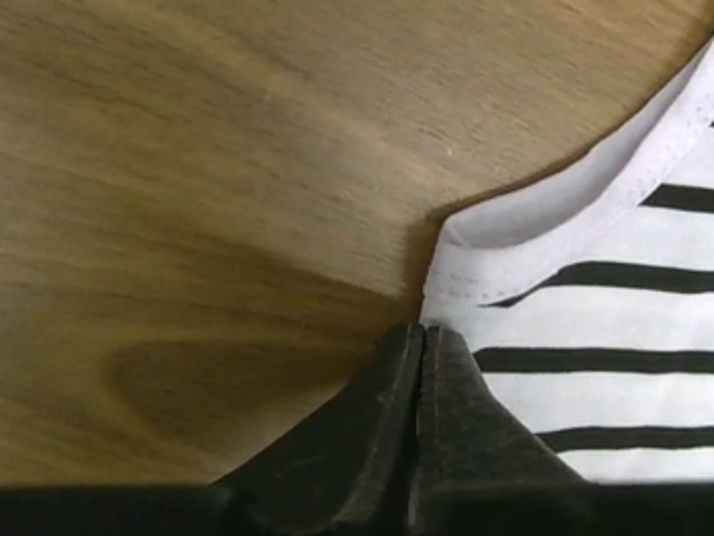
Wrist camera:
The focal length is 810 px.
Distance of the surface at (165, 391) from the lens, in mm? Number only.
143
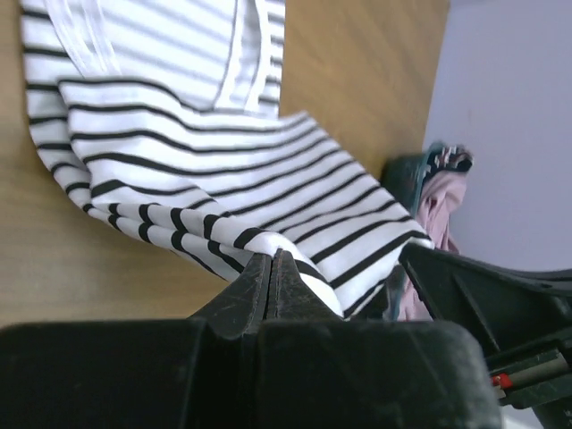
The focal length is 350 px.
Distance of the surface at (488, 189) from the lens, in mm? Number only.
729
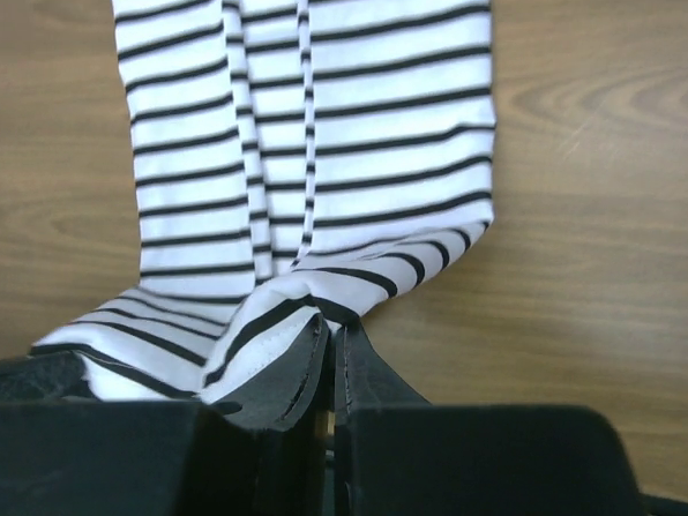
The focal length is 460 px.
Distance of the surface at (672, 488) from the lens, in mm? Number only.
215
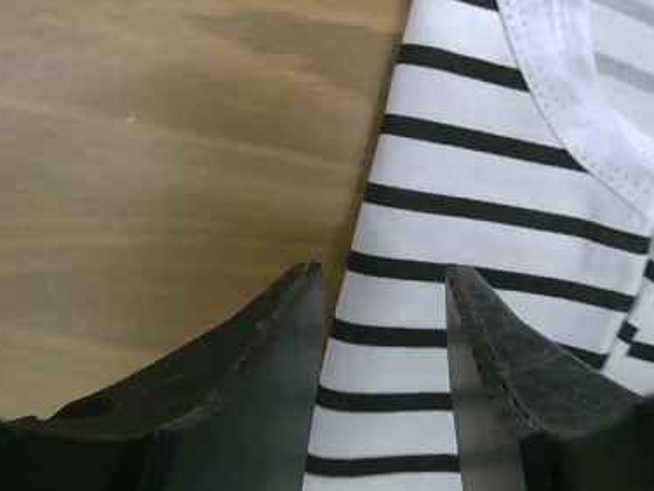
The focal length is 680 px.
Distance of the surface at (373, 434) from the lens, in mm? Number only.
193
